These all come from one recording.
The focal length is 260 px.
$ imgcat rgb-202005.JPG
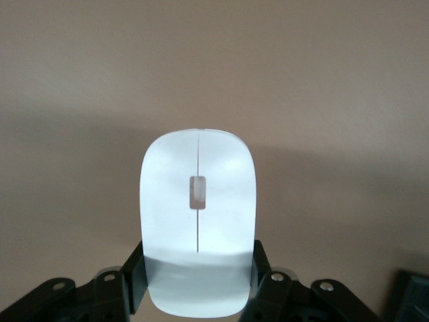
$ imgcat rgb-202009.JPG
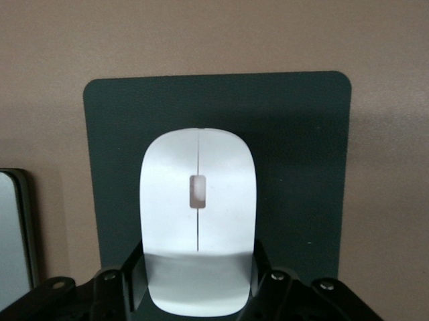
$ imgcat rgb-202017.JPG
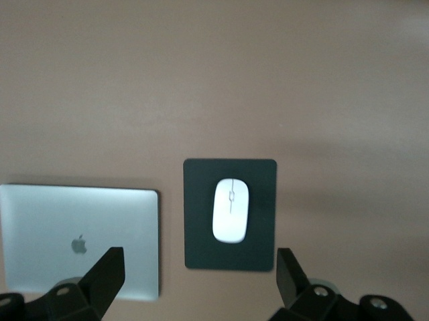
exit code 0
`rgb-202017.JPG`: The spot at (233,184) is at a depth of 0.441 m.
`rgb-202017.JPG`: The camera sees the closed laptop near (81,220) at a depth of 0.474 m.
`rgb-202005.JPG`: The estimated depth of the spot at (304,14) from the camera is 0.219 m.
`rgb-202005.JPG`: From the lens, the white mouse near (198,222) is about 0.124 m away.
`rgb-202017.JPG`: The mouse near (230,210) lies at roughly 0.443 m from the camera.
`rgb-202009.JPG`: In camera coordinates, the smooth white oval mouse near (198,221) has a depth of 0.124 m.
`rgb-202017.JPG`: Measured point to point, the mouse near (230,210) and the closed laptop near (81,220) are 0.277 m apart.
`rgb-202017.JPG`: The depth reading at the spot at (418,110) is 0.426 m.
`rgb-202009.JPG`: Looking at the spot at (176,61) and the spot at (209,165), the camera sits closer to the spot at (209,165).
